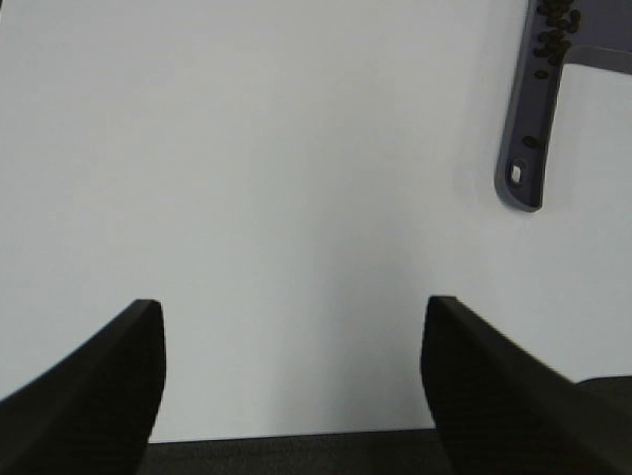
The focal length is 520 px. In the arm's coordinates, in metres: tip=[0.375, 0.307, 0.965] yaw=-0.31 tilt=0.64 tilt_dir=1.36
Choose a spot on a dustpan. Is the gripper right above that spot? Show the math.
Dustpan: at (531, 146)
Going straight down, the gripper lands at: (309, 342)
Offset right in the image ≈ 0.163 m
Offset up in the image ≈ 0.138 m
Image right, in the arm's axes = (cos(yaw), sin(yaw)) = (cos(-0.31), sin(-0.31)) = (0.952, -0.305)
Image up, in the arm's axes = (-sin(yaw), cos(yaw)) = (0.305, 0.952)
Move = offset right × image right + offset up × image up = 0.163 × (0.952, -0.305) + 0.138 × (0.305, 0.952) = (0.197, 0.082) m
New position = tip + move = (0.375, 0.307) + (0.197, 0.082) = (0.572, 0.389) m
Length of the move = √(0.197² + 0.082²) = 0.213 m
Lined up (within 0.02 m)? 0.213 ≥ 0.02, so no
